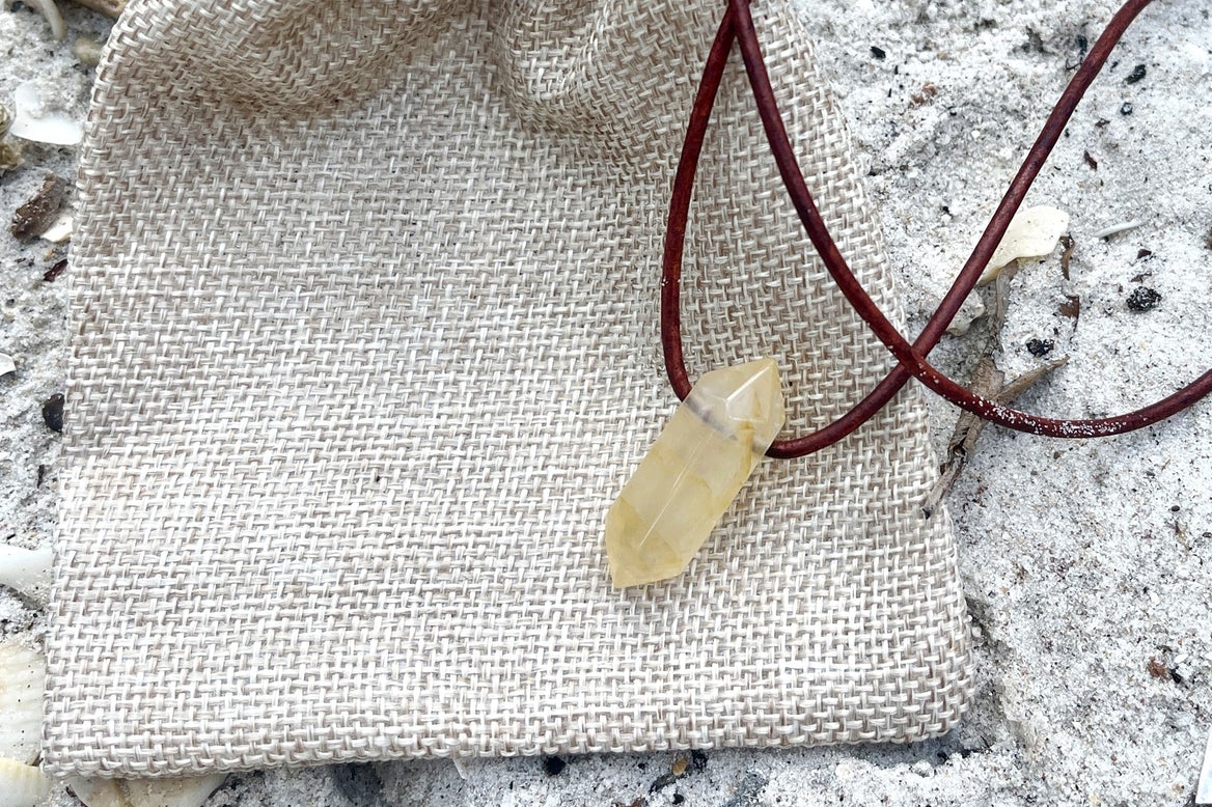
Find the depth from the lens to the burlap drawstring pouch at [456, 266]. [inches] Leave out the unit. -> 7.4
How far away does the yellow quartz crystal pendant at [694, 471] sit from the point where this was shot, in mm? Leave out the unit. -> 171
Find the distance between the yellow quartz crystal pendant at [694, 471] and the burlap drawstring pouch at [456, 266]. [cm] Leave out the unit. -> 3.6
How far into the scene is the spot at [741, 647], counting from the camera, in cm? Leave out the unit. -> 17.9
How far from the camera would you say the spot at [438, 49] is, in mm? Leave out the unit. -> 187
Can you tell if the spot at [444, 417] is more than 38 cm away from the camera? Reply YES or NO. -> NO.
